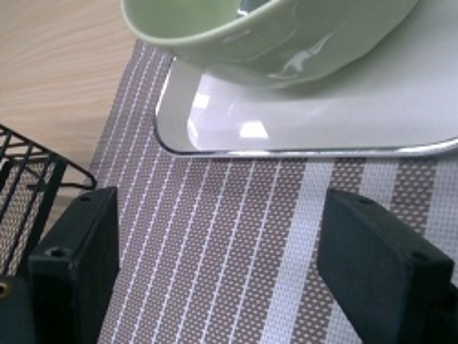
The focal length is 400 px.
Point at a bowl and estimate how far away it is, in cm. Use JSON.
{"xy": [279, 46], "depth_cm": 11.9}
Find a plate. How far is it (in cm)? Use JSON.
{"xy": [451, 75], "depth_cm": 13.2}
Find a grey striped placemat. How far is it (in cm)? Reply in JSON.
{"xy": [228, 333], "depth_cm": 15.2}
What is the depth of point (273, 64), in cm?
12.9
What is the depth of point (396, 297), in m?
0.07
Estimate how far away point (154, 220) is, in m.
0.20
